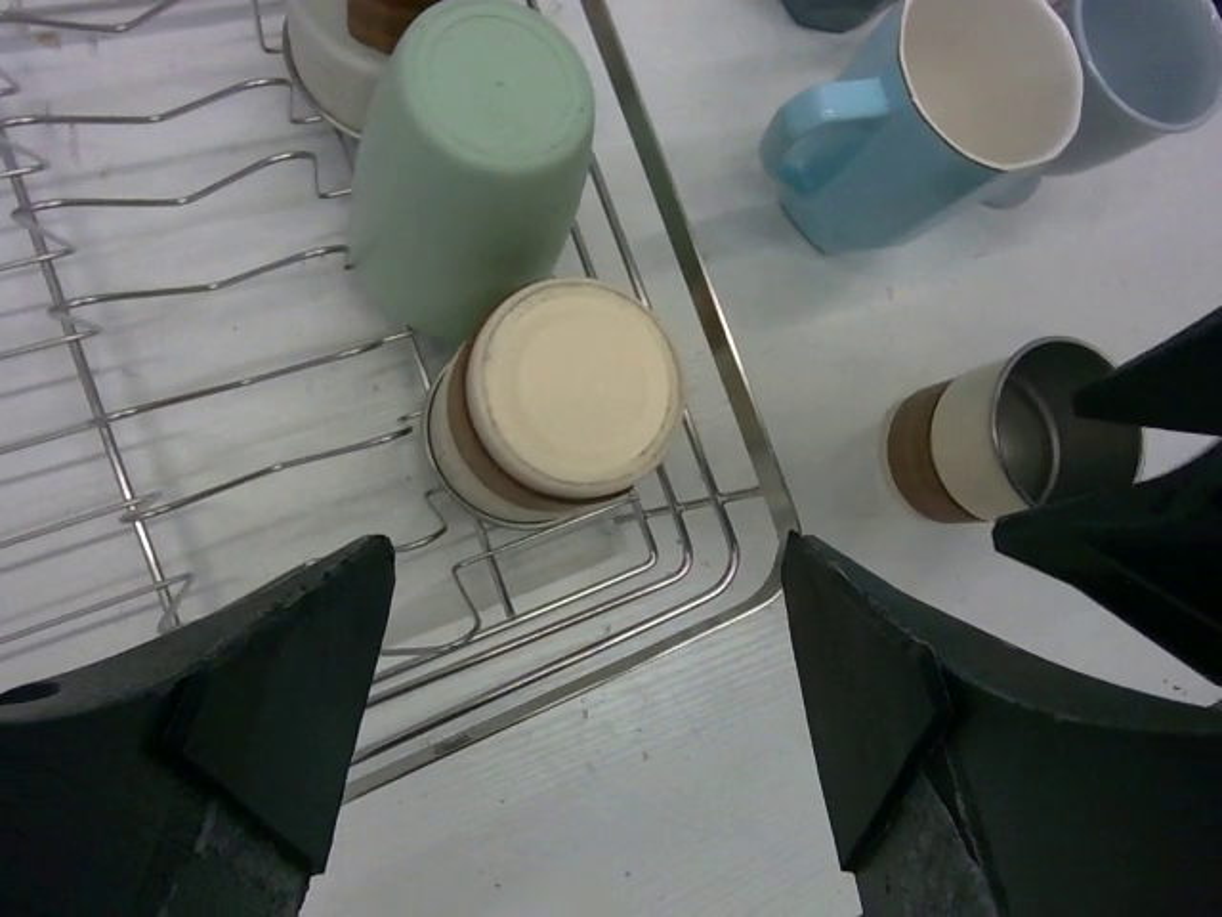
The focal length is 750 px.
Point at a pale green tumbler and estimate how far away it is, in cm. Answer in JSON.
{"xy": [472, 161], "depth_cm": 19.0}
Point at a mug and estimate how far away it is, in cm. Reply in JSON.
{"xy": [957, 100], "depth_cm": 30.3}
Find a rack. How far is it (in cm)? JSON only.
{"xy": [239, 463], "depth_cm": 28.7}
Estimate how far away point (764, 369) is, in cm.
35.2
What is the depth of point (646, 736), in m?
0.314
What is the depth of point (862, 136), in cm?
28.2
